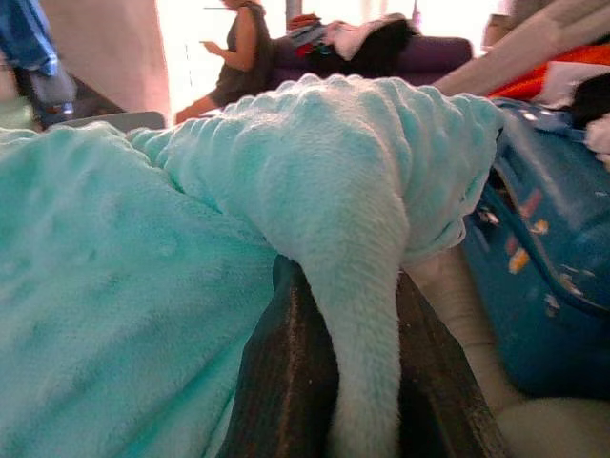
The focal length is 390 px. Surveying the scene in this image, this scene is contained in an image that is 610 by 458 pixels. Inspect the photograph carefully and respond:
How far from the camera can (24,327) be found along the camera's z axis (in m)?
0.10

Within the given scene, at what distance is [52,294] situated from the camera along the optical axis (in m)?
0.10

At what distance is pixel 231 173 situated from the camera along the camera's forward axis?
9.5cm

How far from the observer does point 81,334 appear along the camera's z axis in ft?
0.30

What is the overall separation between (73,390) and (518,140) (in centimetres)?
79.2

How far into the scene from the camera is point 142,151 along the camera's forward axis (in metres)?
0.14

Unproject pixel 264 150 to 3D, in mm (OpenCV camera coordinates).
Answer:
(-9, -17, 85)

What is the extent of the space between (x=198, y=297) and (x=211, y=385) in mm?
21

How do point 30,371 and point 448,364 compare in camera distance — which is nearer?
point 448,364

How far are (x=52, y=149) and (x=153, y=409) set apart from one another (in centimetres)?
10.0

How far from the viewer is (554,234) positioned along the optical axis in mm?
524

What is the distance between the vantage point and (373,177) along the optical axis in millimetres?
67

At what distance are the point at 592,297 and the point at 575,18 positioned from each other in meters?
1.12

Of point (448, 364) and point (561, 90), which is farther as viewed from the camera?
point (561, 90)

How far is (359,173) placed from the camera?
67mm

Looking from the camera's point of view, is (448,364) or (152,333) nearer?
(448,364)

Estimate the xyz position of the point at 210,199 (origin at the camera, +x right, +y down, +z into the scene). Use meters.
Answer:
(-0.026, -0.007, 0.106)

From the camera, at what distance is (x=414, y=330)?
0.06 m

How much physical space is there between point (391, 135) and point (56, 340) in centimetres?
9.3

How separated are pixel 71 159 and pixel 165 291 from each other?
0.07m

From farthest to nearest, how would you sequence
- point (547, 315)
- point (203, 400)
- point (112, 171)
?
point (547, 315) > point (112, 171) > point (203, 400)

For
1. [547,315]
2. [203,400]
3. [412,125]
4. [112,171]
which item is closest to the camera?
[203,400]

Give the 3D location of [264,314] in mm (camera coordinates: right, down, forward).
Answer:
(-7, 15, 65)
